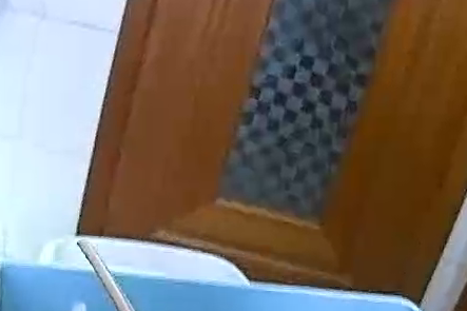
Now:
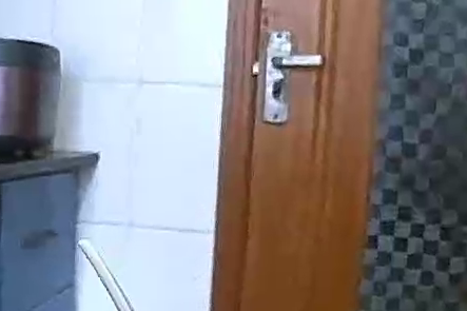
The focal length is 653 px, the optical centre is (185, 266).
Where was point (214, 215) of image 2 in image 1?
[121, 17]
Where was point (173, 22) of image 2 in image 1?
out of view
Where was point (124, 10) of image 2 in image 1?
out of view
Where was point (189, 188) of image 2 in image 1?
out of view
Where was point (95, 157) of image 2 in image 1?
out of view
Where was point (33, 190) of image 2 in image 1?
out of view
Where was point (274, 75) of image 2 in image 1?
out of view
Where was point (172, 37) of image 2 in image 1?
out of view
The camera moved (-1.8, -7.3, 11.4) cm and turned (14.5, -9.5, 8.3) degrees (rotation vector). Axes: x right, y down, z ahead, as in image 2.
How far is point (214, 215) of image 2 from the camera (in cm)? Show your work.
In image 1: (121, 17)
Lens distortion: too large to triangulate
Depth by eye ≈ 132.2 cm
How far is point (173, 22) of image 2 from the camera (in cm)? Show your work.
In image 1: out of view, so can't triangulate
Depth by eye ≈ 125.5 cm
